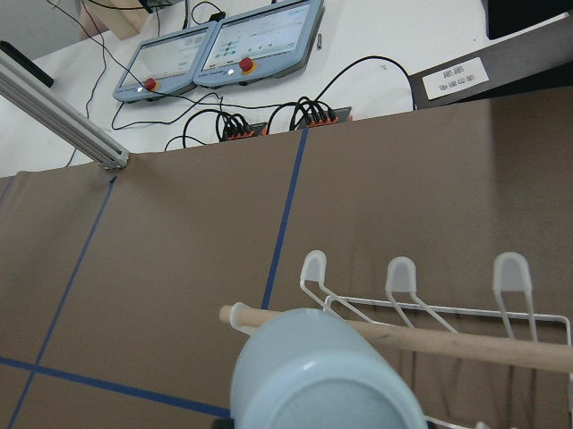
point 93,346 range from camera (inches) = 24.1
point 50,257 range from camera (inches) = 30.3
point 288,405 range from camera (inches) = 5.4
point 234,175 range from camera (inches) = 25.5
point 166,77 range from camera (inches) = 41.3
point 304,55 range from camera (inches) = 33.1
